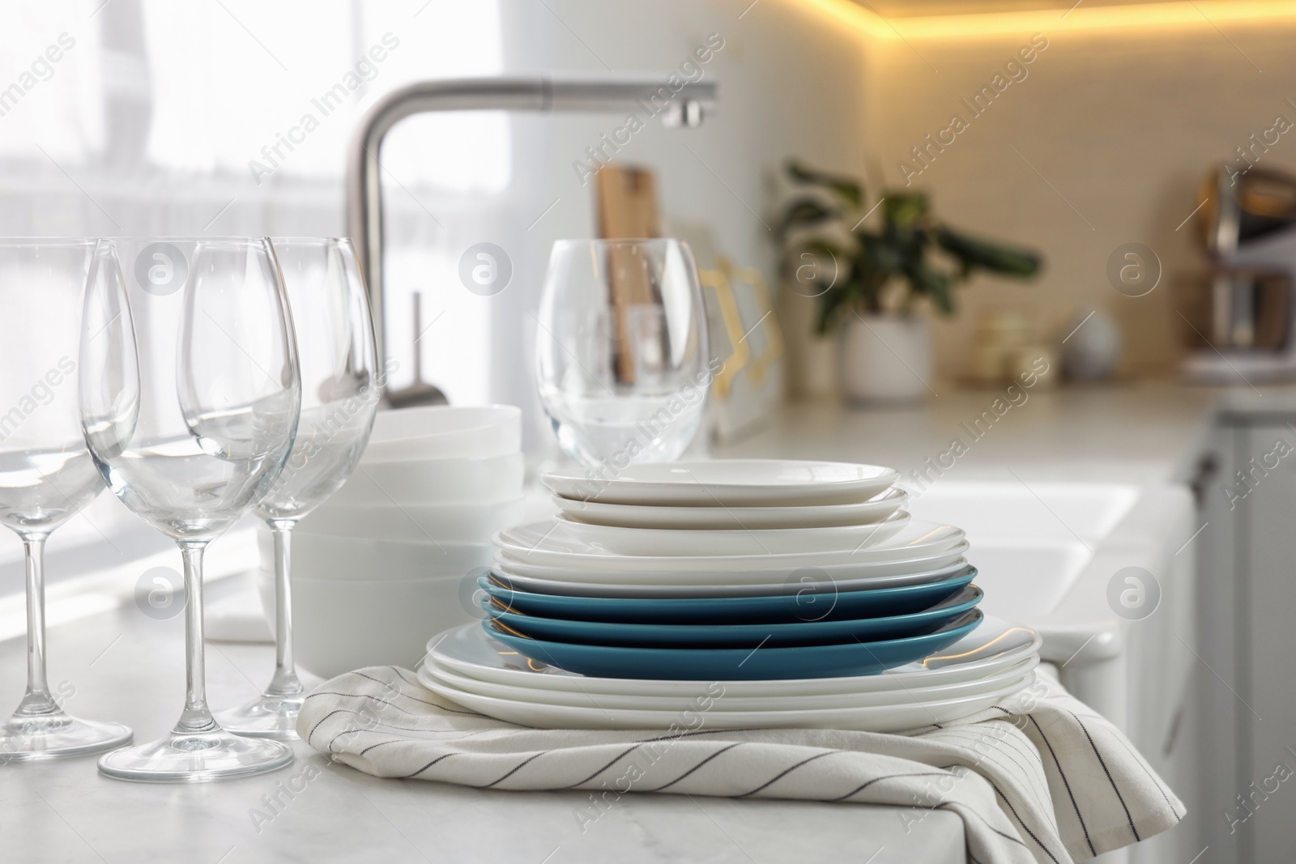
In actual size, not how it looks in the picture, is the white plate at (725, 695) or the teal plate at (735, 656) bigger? white plate
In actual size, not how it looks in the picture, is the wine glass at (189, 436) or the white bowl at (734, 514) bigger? wine glass
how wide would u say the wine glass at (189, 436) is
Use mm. 84
